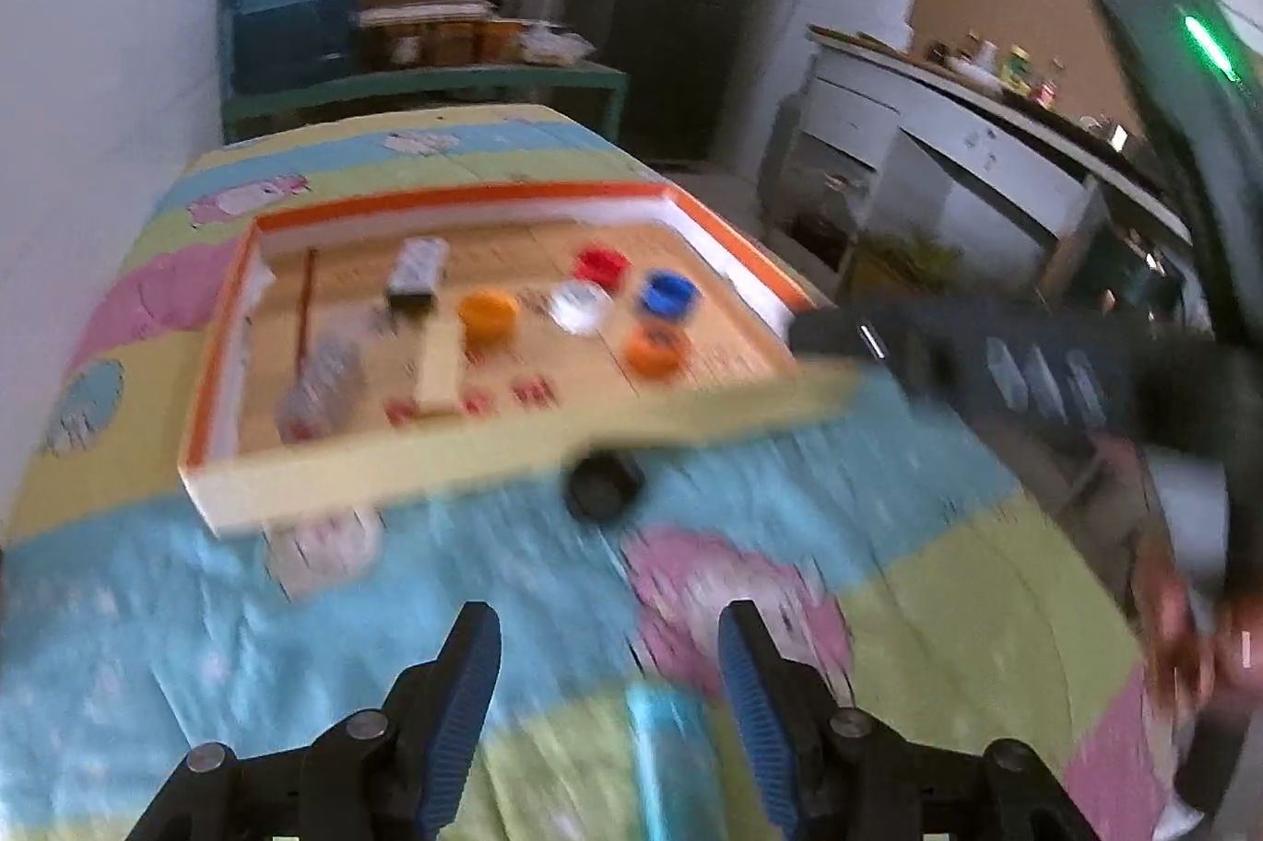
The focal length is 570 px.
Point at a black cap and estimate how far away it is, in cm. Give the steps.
Position in the image: (604, 484)
Opposite edges: (561, 489), (644, 489)
Size in pixels = 644 − 561 = 83 px
Actual size ≈ 3.1 cm
Depth = focal length × actual size / size in pixels = 570 × 3.1 / 83 = 21.3 cm
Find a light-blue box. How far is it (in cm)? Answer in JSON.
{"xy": [687, 821], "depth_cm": 12.7}
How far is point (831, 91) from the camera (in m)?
1.17
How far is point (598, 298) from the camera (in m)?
0.28
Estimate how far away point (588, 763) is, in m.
0.14
